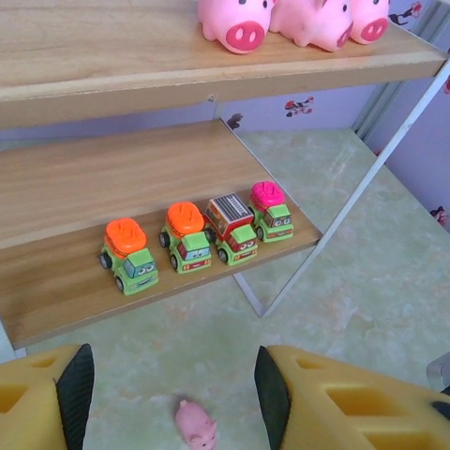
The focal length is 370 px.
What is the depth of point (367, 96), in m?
0.759
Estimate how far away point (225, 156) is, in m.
0.405
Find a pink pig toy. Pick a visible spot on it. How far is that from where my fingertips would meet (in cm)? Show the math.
Where the fingertips would meet: at (175, 339), depth ≈ 9.5 cm
Pink pig toy: at (197, 427), depth ≈ 34.8 cm
Ahead = object depth - fingertip depth = 34.8 - 9.5 = 25.3 cm
Right of the fingertips ≈ 2.3 cm
Down from the fingertips ≈ 16.3 cm
Straight-line distance = √(ahead² + right² + down²) = √(25.3² + 2.3² + 16.3²) = 30.2 cm
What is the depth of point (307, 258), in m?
0.365
